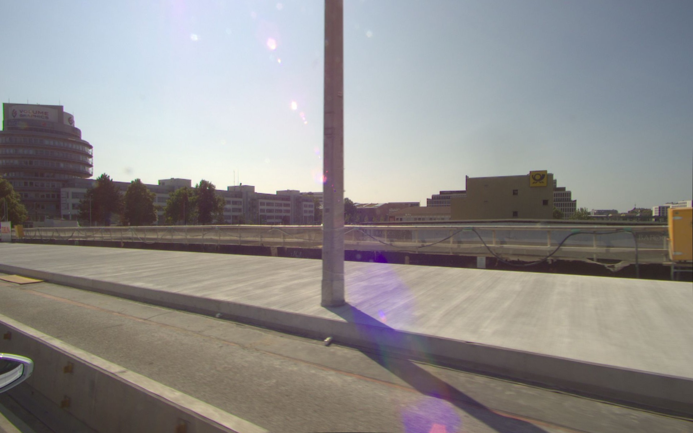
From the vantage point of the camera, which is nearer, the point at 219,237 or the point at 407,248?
the point at 407,248

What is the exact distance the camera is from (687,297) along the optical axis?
5.86m

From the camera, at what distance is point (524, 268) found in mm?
9093

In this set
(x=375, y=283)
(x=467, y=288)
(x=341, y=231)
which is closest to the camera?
(x=341, y=231)

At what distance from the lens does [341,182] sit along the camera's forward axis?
18.6 ft

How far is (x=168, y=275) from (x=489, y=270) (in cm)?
811

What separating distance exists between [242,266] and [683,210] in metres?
10.5

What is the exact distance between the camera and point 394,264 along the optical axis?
10.9m

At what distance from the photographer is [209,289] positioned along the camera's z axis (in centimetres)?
721

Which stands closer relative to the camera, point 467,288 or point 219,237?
point 467,288

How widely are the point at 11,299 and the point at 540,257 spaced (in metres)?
12.0

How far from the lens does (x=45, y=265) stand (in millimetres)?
11636

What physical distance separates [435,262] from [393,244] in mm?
1396

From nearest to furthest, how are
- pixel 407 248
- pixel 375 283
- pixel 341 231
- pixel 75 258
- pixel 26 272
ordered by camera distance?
pixel 341 231 → pixel 375 283 → pixel 407 248 → pixel 26 272 → pixel 75 258

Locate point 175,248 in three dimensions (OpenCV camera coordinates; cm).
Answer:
(-839, 119, 1740)

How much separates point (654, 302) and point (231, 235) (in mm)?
13695

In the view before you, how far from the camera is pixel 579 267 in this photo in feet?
27.7

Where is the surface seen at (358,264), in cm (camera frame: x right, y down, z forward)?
(35, 116, 1030)

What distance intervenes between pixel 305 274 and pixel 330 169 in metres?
3.91

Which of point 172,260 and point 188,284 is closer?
point 188,284

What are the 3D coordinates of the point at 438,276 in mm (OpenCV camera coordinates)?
(2100, 1185, 8093)

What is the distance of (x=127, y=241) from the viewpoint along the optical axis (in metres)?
19.9

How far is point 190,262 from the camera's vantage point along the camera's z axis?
11.6m
